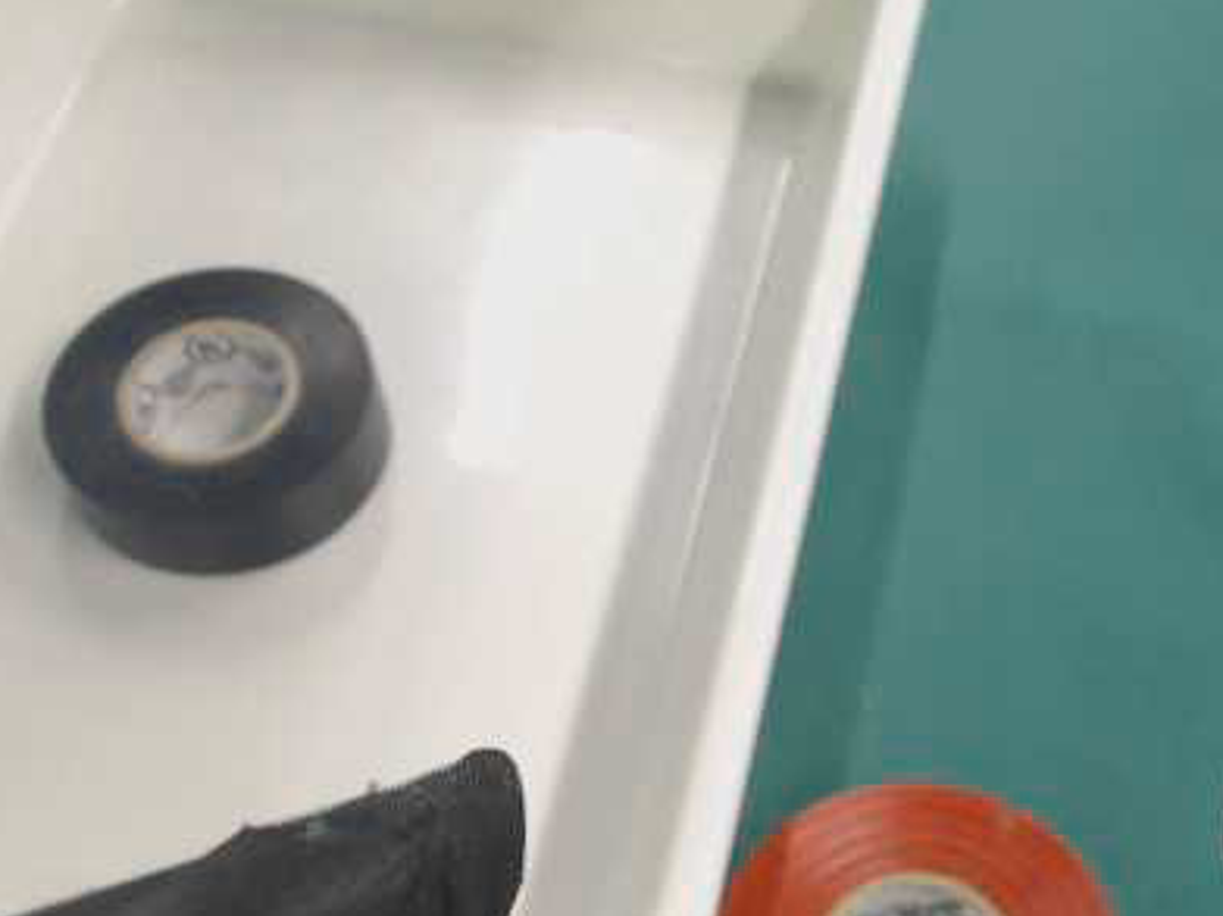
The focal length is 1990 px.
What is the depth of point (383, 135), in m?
0.47
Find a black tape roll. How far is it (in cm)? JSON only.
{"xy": [217, 420], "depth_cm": 41.7}
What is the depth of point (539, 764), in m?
0.39
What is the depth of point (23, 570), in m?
0.41
